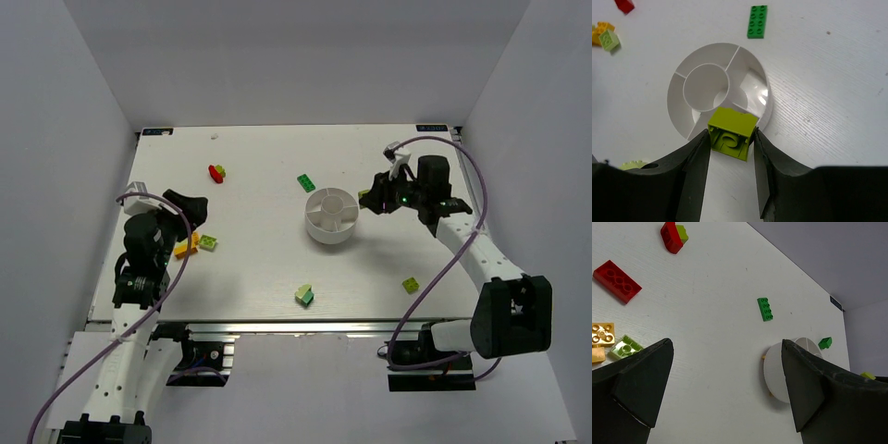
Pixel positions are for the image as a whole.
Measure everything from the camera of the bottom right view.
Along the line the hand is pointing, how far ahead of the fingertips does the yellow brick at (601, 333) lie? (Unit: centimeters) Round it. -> About 9cm
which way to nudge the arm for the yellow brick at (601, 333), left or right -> Left
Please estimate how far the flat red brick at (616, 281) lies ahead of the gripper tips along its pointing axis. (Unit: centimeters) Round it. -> About 17cm
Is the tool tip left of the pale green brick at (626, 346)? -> Nope
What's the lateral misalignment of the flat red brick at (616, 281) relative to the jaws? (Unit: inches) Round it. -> Left: 7in
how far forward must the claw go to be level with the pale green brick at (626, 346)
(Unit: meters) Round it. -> About 0.08m
